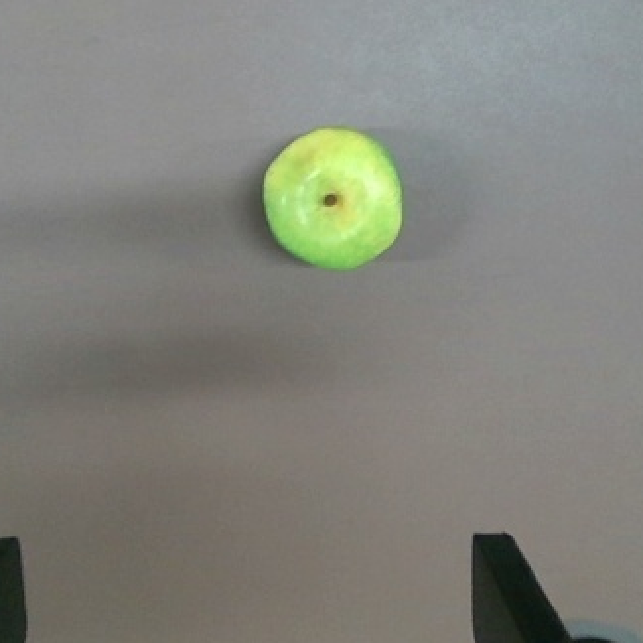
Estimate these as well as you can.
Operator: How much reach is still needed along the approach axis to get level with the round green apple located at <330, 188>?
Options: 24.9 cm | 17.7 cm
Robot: 24.9 cm
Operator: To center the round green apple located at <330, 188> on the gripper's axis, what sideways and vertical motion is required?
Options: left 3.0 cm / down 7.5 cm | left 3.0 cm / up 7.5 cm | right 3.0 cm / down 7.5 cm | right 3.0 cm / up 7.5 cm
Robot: right 3.0 cm / up 7.5 cm
